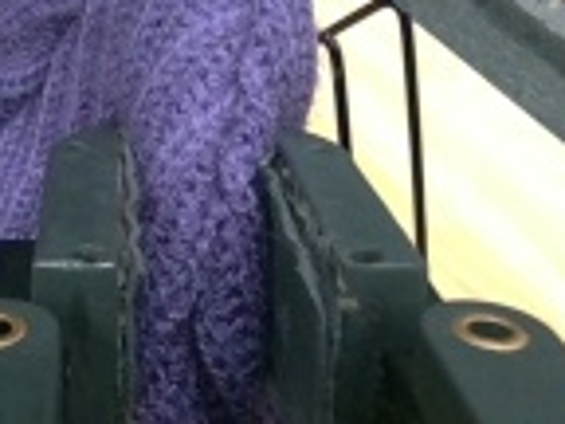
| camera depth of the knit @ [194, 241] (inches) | 3.8 |
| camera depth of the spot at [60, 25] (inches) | 4.8 |
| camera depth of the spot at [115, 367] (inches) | 3.1 |
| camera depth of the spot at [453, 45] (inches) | 53.8 |
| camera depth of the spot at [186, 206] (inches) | 3.8 |
